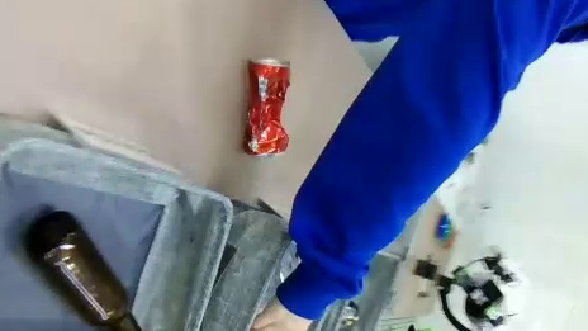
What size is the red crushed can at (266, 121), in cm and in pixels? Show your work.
Real size ≈ 12.1 cm
Endpoints: (266, 60), (266, 155)
Size in the image = 155 - 60 = 95 px
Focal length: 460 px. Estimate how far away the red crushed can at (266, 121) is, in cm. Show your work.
Depth = focal length · real size / size in the image = 460 · 12.1 / 95 = 58.6 cm
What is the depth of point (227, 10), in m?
0.494
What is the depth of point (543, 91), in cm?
261.0
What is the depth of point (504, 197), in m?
3.384
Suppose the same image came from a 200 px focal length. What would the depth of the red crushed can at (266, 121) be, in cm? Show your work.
Depth = focal length · real size / size in the image = 200 · 12.1 / 95 = 25.5 cm
